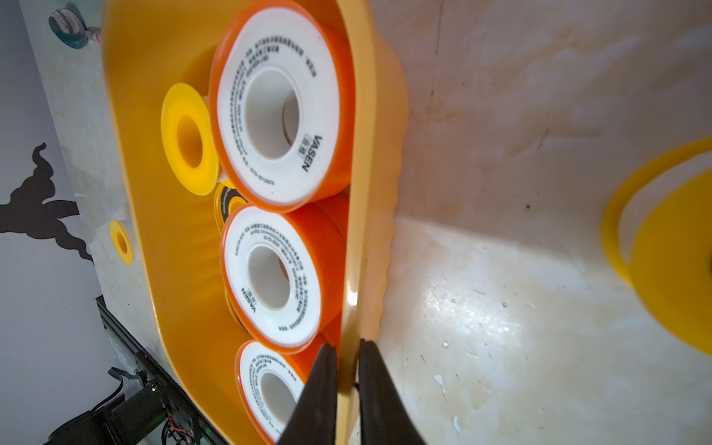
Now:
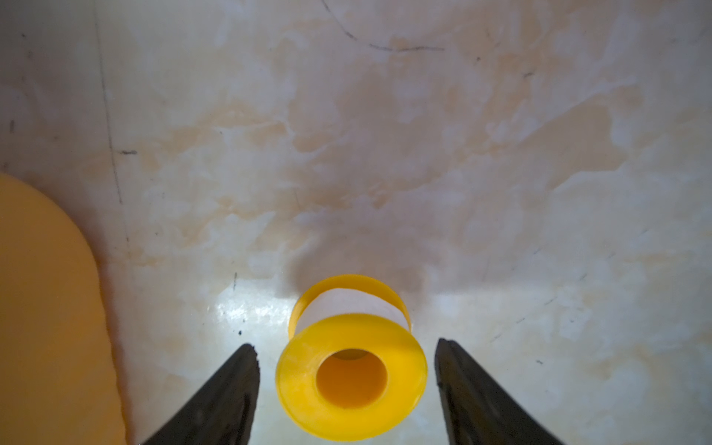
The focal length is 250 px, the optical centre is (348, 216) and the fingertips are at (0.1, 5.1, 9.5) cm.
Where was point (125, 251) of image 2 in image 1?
[426, 106]
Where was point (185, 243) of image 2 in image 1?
[493, 92]
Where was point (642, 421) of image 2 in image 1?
out of view
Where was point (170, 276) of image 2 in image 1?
[464, 132]
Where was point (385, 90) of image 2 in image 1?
out of view
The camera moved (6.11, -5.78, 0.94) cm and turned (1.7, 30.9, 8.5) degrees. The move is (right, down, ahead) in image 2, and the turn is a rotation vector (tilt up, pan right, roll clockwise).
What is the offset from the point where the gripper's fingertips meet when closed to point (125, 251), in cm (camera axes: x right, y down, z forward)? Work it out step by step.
Match in image 1: (426, 106)
Lens distortion: small
With the camera's turn undone = (426, 106) rotated by (-1.7, -30.9, -8.5) degrees = (271, 115)
Parallax in x = 271 - 125 = 146 px
Pixels from centre = 271 - 348 = -77 px
Depth = (focal length · move right - pixels from centre · move ahead) / parallax = (250 · 6.11 - (-77) · 0.94) / 146 = (1527.5 - (-72.38)) / 146 = 1599.88 / 146 = 11.0 cm
Right of the camera = (x - centre x) · depth / focal length = (125 - 348) · 11.0 / 250 = -9.8 cm
Down from the camera = (y - centre y) · depth / focal length = (251 - 216) · 11.0 / 250 = 1.5 cm
Offset = (right, down, depth) - fingertips = (-9.8, 1.5, 11.0) - (0.1, 5.1, 9.5) = (-9.9, -3.6, 1.5) cm
Between the fingers? no
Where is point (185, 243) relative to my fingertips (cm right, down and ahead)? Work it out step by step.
Match in image 1: (493, 92)
Lens distortion: small
With the camera's turn undone = (493, 92) rotated by (-1.7, -30.9, -8.5) degrees = (328, 107)
Parallax in x = 328 - 185 = 143 px
Pixels from centre = 328 - 348 = -20 px
Depth = (focal length · move right - pixels from centre · move ahead) / parallax = (250 · 6.11 - (-20) · 0.94) / 143 = (1527.5 - (-18.8)) / 143 = 1546.3 / 143 = 10.8 cm
Right of the camera = (x - centre x) · depth / focal length = (185 - 348) · 10.8 / 250 = -7.0 cm
Down from the camera = (y - centre y) · depth / focal length = (243 - 216) · 10.8 / 250 = 1.2 cm
Offset = (right, down, depth) - fingertips = (-7.0, 1.2, 10.8) - (0.1, 5.1, 9.5) = (-7.1, -3.9, 1.3) cm
Between the fingers? no
